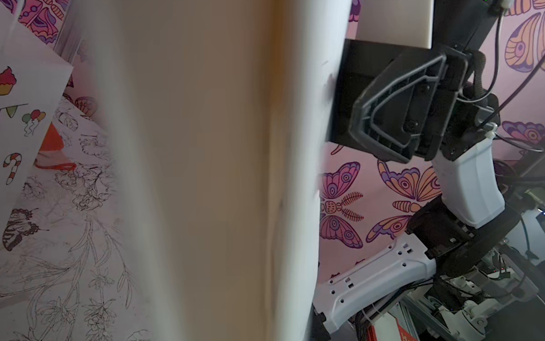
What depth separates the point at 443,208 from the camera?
19.23 inches

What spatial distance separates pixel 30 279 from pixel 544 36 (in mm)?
936

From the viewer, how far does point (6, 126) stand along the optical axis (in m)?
0.30

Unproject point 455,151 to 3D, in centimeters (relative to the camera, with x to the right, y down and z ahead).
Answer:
(18.8, -1.7, 33.0)

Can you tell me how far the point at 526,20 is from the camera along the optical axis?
61.1cm

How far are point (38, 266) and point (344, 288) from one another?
455 mm

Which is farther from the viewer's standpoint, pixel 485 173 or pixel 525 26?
pixel 525 26

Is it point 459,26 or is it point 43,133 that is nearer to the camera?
point 459,26

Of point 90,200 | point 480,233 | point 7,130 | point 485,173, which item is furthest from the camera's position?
point 90,200

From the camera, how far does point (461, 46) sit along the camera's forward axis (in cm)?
25.5

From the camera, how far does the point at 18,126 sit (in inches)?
12.18

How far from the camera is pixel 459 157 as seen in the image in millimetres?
341

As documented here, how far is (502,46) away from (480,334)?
3.444ft

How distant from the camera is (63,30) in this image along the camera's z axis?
724 millimetres

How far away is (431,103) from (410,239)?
0.34 metres

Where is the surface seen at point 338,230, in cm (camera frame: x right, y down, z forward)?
(16.3, 14.2, 77.9)

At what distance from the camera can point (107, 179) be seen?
2.095 ft

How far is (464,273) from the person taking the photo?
465 millimetres

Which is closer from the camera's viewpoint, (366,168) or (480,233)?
(480,233)

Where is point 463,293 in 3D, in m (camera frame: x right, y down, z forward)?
(0.725, 0.440, 1.204)

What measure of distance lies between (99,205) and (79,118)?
11.06 inches

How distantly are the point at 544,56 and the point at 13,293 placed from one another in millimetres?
929

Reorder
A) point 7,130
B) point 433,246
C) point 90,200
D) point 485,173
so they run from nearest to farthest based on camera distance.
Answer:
point 7,130
point 485,173
point 433,246
point 90,200
